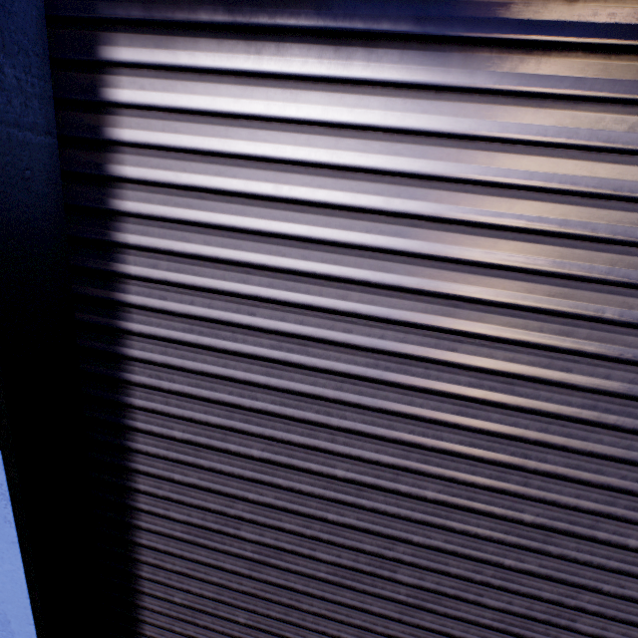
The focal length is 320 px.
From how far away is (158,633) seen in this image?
2.12m

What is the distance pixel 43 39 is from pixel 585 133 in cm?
198

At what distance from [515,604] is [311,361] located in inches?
61.7

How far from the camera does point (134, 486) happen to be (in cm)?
180

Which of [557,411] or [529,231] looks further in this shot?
[557,411]

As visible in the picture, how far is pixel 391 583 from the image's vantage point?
5.44 ft

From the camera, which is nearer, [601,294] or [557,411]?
[601,294]

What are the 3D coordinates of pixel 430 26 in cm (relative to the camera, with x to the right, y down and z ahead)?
(35, -93, 102)

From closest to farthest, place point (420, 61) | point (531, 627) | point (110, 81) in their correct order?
1. point (420, 61)
2. point (110, 81)
3. point (531, 627)

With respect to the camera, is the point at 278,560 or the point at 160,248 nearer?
the point at 160,248

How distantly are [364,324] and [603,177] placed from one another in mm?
928

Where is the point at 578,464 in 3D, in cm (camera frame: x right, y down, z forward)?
(107, 60, 131)

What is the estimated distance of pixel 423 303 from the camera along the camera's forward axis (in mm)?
1251

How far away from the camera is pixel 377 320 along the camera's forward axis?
1301 millimetres

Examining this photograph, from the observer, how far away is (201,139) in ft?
4.04

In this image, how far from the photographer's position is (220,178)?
1.26 metres

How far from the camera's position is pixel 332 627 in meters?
1.82

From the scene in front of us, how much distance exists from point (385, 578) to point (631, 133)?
2.14 m

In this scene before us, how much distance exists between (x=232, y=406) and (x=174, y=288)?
61 cm

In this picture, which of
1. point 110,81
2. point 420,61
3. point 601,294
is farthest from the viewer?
point 110,81

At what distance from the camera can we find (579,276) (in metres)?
1.13

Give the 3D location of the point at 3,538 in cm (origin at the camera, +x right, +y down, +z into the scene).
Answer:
(-157, 109, 158)

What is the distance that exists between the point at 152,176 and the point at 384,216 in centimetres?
96
